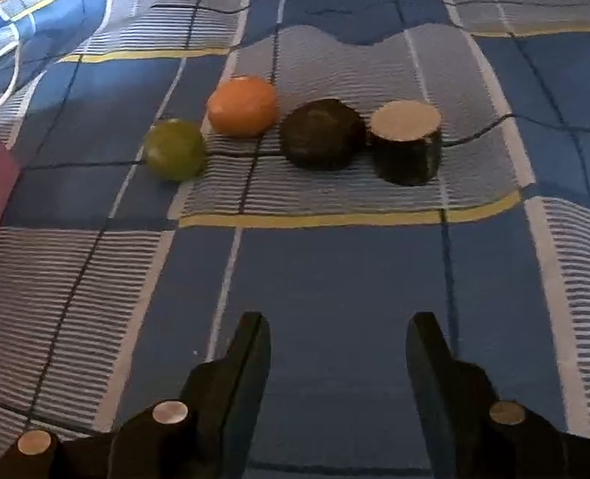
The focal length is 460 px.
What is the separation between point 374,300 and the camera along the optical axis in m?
0.177

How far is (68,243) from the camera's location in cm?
22.9

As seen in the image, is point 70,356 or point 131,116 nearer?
point 70,356

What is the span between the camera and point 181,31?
1.058 feet

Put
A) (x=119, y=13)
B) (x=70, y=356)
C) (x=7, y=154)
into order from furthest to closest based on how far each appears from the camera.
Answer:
(x=119, y=13) > (x=7, y=154) > (x=70, y=356)

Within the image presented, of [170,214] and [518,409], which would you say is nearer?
[518,409]

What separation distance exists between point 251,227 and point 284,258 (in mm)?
24

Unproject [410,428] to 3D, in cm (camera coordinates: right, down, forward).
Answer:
(3.7, 6.4, 14.2)

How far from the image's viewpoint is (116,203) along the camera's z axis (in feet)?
0.791

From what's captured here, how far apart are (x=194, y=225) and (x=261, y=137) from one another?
0.216 feet

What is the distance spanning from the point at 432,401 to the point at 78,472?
0.230ft

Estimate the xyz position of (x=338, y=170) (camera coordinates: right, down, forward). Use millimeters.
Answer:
(21, -34, 223)

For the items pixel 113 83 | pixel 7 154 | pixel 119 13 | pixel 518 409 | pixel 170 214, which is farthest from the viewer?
pixel 119 13

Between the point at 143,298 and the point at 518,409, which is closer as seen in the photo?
the point at 518,409

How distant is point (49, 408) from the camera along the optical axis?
169 mm

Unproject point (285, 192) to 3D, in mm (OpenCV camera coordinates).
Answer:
(-4, -23, 221)

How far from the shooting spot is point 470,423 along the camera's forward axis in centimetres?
7.5

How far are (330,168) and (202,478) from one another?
0.171 metres

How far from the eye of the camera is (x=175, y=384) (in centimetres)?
16.9

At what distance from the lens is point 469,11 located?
0.945 ft

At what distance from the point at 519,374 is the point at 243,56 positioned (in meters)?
0.258

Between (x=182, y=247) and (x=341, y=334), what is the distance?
0.288ft

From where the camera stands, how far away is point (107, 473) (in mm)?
69
